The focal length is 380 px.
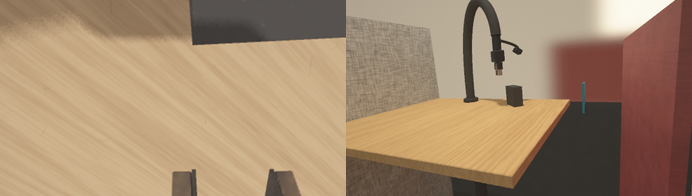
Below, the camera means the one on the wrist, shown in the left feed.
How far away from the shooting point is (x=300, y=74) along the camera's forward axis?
11.88 inches

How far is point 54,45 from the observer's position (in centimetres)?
29.1

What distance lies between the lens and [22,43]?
0.291 metres

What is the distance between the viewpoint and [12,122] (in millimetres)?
330

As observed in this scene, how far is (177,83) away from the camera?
1.009 ft

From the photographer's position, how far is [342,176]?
0.362m

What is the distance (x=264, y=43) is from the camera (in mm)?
287

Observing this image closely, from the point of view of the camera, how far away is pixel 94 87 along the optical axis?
310mm

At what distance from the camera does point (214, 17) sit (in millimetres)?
172

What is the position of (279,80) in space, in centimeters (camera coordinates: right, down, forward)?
(8.7, -1.4, 30.4)
